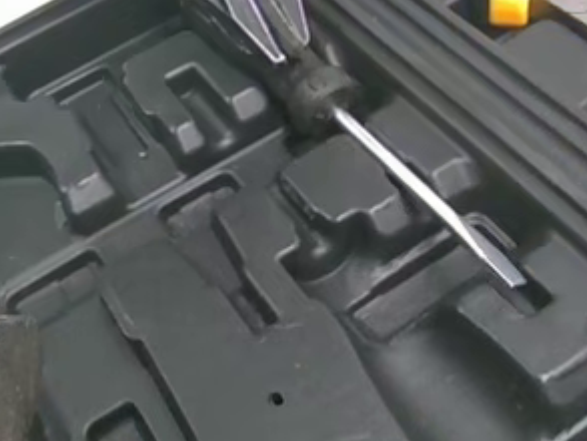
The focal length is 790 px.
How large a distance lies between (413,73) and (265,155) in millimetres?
47

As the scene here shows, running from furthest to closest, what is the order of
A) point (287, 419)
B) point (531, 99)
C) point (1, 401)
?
point (531, 99)
point (287, 419)
point (1, 401)

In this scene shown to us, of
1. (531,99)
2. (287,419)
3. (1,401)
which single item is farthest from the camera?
(531,99)

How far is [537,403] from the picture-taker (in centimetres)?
16.7

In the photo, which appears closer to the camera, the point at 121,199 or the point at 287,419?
the point at 287,419

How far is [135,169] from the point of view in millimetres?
231

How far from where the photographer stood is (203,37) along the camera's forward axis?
253 mm

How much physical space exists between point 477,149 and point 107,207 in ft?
0.333

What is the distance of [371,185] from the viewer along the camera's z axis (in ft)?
0.676

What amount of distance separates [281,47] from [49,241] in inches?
3.41

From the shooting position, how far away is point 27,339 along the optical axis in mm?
101

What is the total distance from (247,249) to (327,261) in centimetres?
2.1

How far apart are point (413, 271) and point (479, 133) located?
42mm

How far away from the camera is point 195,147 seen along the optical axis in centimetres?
22.9

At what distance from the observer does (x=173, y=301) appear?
193 millimetres

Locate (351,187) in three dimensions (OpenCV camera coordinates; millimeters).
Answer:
(15, -8, 206)

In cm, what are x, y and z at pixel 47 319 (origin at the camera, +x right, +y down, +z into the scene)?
(-6.4, 2.6, 20.1)

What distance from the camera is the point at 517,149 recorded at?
0.659 feet

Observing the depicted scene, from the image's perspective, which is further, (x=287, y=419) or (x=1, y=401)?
(x=287, y=419)

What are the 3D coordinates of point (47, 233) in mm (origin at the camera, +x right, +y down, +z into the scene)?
(-70, 4, 220)

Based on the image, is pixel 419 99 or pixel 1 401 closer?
pixel 1 401

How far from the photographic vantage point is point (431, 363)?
7.05 inches

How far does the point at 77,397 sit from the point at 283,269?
58mm
